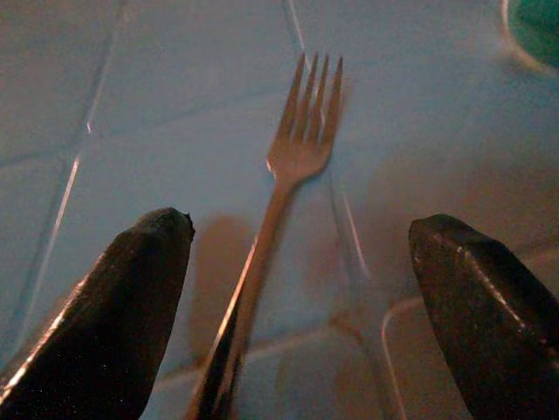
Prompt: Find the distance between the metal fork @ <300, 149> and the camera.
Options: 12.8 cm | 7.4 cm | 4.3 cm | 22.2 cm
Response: 12.8 cm

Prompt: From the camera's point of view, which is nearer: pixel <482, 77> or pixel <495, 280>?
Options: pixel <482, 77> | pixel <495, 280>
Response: pixel <495, 280>

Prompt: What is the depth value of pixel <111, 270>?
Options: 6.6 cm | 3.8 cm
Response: 6.6 cm

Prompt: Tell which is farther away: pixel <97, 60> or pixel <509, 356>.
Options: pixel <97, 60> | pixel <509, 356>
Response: pixel <97, 60>

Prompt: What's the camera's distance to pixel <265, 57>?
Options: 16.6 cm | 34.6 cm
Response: 16.6 cm

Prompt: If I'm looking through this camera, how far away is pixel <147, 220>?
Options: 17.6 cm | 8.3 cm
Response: 8.3 cm

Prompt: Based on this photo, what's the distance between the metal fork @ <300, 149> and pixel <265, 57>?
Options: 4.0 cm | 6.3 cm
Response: 6.3 cm

